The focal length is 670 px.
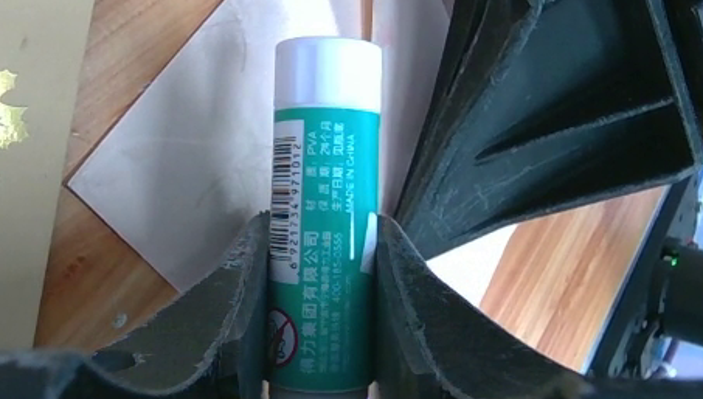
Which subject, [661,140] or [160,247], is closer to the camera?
[160,247]

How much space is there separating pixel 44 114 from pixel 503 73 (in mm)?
97

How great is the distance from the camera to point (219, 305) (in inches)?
3.70

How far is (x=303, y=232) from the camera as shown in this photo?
0.371ft

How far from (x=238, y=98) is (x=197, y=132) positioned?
12 mm

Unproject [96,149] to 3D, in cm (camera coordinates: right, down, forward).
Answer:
(-4.5, -0.9, 11.6)

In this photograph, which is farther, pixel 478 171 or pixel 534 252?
pixel 534 252

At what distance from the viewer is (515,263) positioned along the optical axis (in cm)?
27.7

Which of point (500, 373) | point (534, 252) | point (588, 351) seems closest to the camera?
point (500, 373)

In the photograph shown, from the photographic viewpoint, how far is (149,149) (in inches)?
4.90

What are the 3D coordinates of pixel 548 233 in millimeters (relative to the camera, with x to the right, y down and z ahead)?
(87, 15, 302)

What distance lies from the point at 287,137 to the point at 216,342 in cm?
4.3

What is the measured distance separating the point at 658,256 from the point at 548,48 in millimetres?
338

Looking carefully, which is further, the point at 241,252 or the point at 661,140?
the point at 661,140

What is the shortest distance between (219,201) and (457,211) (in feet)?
0.22

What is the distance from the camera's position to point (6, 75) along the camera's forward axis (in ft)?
0.33

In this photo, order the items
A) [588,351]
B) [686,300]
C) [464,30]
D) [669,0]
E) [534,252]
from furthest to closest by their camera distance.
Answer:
1. [686,300]
2. [588,351]
3. [534,252]
4. [464,30]
5. [669,0]

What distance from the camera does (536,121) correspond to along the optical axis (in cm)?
16.8

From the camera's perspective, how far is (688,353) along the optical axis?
0.48 meters

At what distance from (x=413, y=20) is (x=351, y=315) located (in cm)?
10.2

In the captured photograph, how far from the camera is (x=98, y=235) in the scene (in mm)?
119

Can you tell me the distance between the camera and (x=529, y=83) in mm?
161

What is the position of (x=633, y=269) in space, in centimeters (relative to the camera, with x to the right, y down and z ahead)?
(17.8, 4.4, 43.4)
